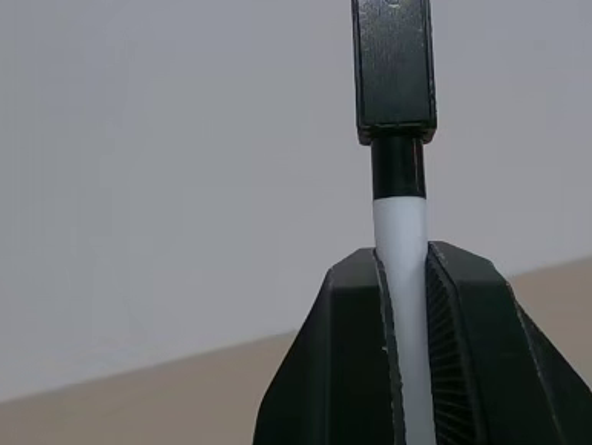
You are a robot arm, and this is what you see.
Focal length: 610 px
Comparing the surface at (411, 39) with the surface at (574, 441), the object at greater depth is the surface at (411, 39).
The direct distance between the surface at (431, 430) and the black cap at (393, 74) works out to 57mm.
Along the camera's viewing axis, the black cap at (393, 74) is 99mm out.
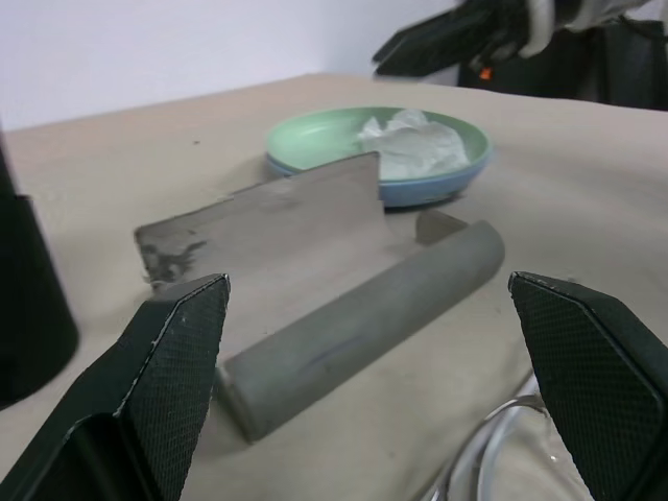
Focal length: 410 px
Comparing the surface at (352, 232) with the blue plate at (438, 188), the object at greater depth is the blue plate at (438, 188).
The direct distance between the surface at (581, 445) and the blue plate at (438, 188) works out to 234mm.
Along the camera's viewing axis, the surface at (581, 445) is 74mm out.
